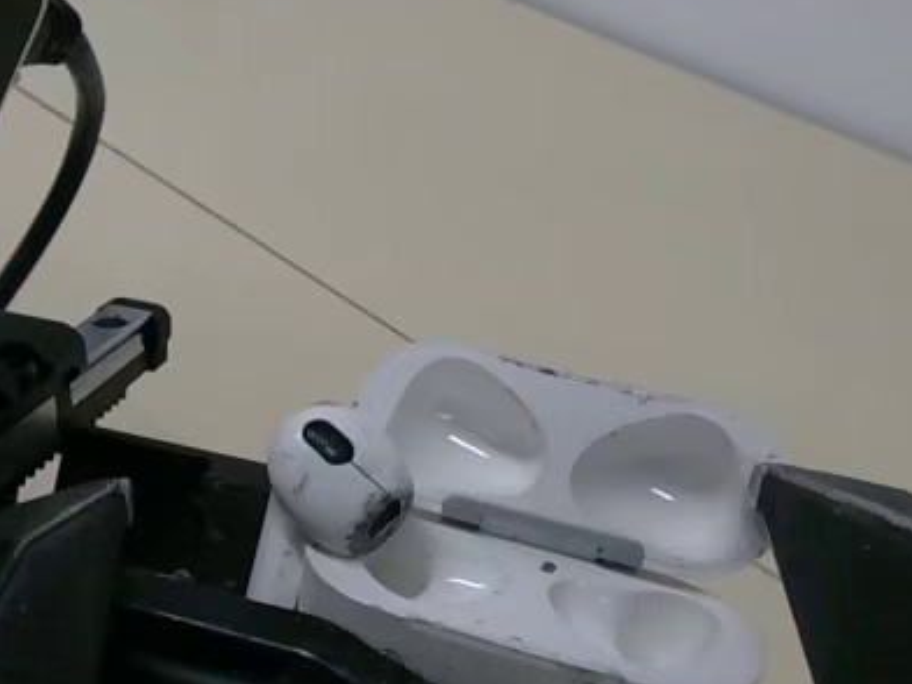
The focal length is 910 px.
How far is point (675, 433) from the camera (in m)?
0.106
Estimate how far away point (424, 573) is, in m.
0.103
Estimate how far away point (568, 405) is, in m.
0.109
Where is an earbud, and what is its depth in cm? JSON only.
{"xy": [338, 473], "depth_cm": 10.0}
